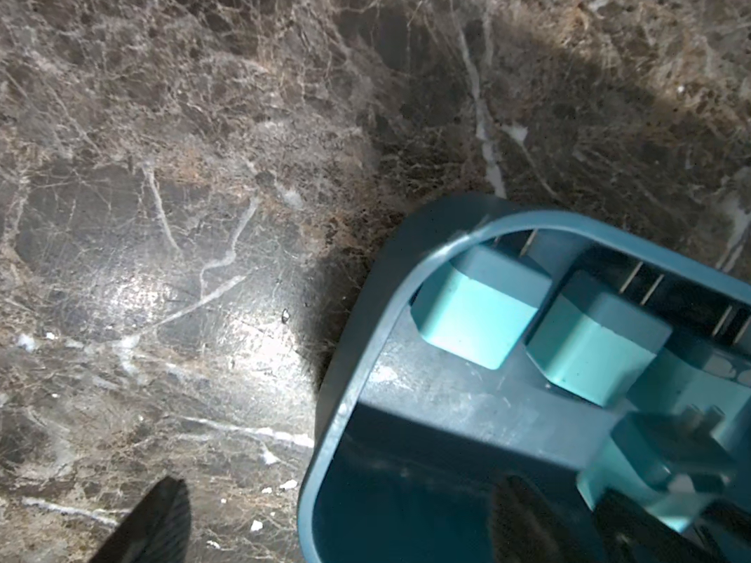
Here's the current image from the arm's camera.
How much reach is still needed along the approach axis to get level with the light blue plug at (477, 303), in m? 0.09 m from the fingertips.
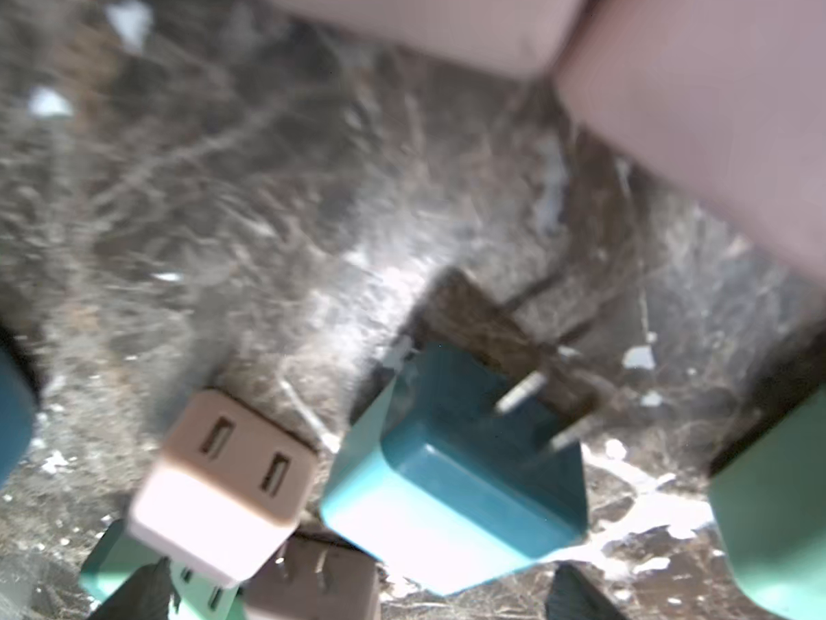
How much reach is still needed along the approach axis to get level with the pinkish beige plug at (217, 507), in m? 0.02 m from the fingertips.
